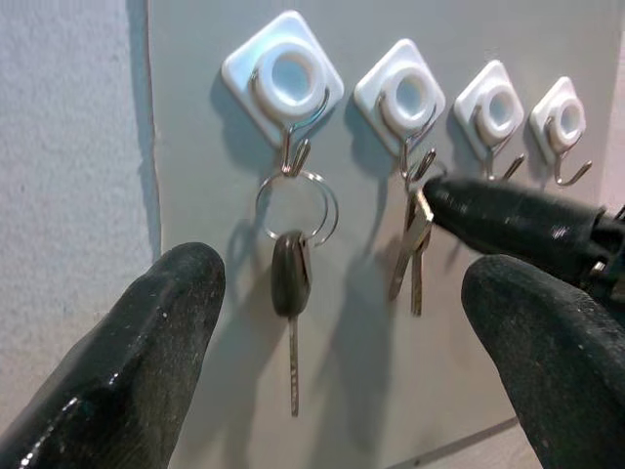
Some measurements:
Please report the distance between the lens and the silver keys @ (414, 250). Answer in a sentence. The camera sees the silver keys @ (414, 250) at a depth of 18.8 cm.
